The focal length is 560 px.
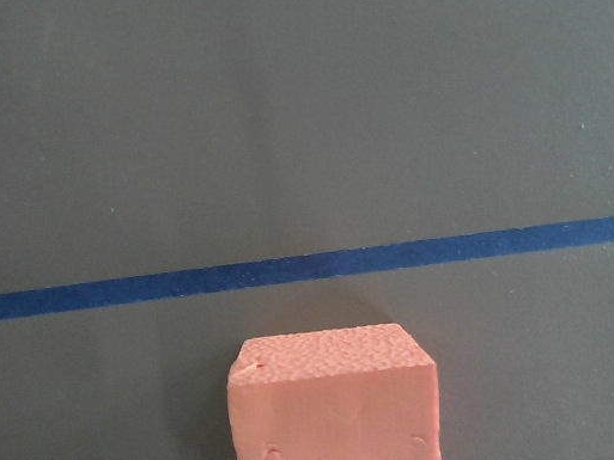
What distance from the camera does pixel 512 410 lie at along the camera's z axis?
0.693 ft

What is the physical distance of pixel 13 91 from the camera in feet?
0.69

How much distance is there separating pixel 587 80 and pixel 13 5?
216mm

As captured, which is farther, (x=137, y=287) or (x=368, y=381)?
(x=137, y=287)

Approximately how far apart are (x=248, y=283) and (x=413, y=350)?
2.79 inches

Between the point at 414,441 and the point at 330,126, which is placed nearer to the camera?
the point at 414,441

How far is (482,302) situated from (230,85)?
0.13m

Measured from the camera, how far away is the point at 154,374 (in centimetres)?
21.0

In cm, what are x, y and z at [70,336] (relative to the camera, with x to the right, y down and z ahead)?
(-8.8, 4.0, 20.9)

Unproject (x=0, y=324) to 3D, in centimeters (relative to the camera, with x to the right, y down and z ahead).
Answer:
(-11.4, 3.5, 20.9)

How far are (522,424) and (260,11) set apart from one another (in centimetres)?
18.6

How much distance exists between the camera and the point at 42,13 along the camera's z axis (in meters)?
0.21

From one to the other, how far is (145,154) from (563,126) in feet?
0.52

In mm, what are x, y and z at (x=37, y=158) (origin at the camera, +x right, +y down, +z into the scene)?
(-100, -27, 209)

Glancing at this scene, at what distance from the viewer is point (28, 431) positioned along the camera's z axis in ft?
0.69

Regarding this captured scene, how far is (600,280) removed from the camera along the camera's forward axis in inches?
8.31

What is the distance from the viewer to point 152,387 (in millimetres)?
210

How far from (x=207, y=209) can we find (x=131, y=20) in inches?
2.96

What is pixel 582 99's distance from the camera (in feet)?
0.69

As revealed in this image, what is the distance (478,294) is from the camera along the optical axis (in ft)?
0.69

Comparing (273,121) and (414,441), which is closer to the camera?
(414,441)
